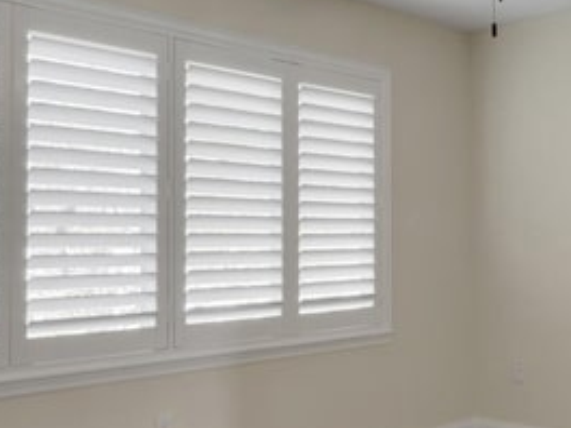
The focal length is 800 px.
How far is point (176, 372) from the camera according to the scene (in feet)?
11.4

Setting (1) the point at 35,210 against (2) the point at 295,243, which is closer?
(1) the point at 35,210

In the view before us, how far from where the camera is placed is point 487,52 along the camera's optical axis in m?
4.65

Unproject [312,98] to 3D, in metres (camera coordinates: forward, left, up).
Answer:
(3.99, -0.14, 0.57)

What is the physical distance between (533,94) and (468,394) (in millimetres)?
1817

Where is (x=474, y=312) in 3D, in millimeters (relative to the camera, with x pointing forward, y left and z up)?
(4710, -1139, -594)

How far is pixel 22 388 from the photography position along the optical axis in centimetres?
308

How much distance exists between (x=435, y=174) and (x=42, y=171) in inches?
88.1

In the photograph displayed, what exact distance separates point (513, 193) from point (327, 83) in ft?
4.28

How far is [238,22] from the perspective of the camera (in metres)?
3.74

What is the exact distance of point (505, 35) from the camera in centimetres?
454

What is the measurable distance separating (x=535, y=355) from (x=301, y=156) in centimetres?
175

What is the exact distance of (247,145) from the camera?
3.71 meters

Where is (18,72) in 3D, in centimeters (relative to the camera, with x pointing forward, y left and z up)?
(310, 93, 50)

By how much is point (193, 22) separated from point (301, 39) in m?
0.60

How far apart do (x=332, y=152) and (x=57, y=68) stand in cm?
138

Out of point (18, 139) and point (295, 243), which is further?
point (295, 243)

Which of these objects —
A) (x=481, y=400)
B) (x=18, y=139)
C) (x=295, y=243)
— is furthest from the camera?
(x=481, y=400)

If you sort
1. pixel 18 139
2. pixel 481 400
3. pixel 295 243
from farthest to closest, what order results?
1. pixel 481 400
2. pixel 295 243
3. pixel 18 139

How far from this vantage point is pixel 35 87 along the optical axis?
3.14m

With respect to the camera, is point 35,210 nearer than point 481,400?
Yes

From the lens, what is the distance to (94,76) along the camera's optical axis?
3289mm

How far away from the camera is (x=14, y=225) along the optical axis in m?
3.06
